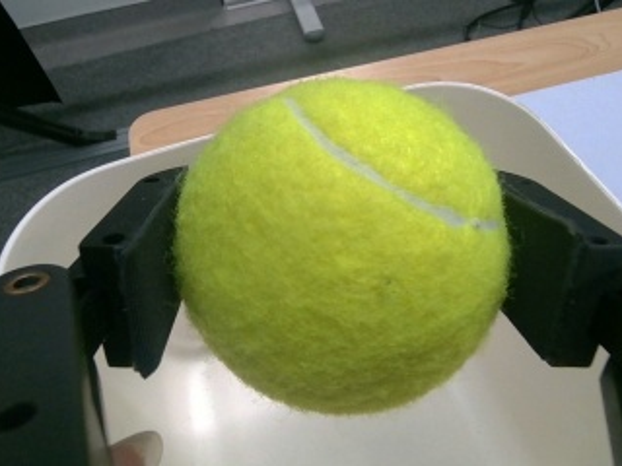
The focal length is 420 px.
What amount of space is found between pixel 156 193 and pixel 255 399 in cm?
17.7

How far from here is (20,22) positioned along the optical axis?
1416mm

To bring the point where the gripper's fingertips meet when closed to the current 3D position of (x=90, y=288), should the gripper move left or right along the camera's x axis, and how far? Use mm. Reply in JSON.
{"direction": "left", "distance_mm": 44}

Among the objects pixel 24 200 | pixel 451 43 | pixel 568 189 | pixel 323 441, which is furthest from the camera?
pixel 451 43

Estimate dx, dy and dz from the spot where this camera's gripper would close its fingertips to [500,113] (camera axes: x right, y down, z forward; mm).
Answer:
(65, -38, 43)

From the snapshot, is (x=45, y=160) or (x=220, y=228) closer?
(x=220, y=228)

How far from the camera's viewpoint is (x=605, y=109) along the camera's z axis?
0.35m

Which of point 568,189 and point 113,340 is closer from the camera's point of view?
point 113,340

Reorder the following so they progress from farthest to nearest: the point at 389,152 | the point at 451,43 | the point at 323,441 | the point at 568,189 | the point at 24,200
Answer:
the point at 451,43
the point at 24,200
the point at 323,441
the point at 568,189
the point at 389,152

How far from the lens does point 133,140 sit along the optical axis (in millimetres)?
368

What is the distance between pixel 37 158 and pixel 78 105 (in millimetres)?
223

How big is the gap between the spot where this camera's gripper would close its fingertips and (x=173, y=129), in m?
0.30

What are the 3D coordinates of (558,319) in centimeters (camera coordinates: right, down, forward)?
(4.7, 1.7, 8.1)

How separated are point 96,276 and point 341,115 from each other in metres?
0.05

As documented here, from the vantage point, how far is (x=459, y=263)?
0.234ft

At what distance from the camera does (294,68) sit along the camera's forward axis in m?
1.39

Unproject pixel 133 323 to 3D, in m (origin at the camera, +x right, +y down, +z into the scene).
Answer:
(-0.033, 0.017, 0.077)

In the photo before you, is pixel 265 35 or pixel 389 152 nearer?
pixel 389 152

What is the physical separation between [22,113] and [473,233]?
1.33 metres

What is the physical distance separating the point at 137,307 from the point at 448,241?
56 mm

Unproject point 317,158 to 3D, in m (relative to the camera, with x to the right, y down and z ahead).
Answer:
(0.001, -0.012, 0.070)

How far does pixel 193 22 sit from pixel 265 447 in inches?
63.67

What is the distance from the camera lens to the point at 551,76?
15.71 inches

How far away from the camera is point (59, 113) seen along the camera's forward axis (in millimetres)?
1297

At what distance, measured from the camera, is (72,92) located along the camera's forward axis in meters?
1.34

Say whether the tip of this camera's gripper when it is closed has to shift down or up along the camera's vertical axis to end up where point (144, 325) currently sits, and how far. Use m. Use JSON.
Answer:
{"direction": "down", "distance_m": 0.022}

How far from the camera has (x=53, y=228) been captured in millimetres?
137
